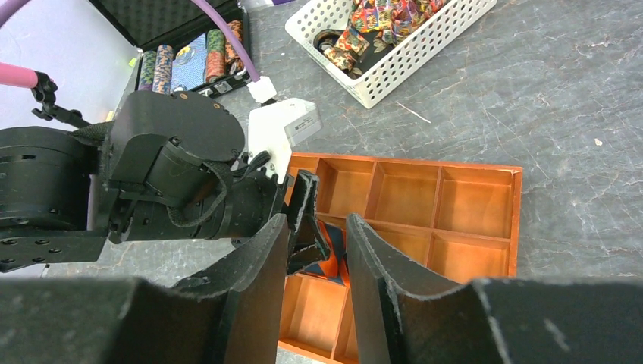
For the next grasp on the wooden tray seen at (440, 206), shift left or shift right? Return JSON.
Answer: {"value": "right"}
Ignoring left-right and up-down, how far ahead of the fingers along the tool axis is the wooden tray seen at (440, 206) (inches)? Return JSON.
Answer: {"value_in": 6.5}
